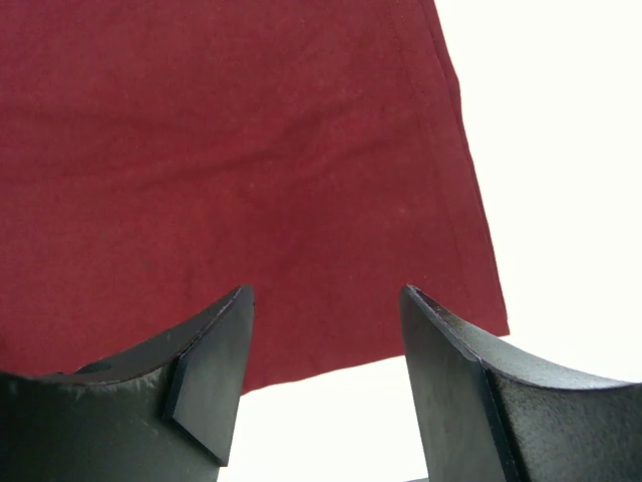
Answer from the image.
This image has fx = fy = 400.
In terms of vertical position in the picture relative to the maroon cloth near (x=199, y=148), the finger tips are further down.
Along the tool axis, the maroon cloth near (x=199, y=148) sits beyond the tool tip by 12.9 centimetres.
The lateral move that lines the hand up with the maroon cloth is 8.2 centimetres to the left.
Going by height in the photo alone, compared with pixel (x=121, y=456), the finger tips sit higher.
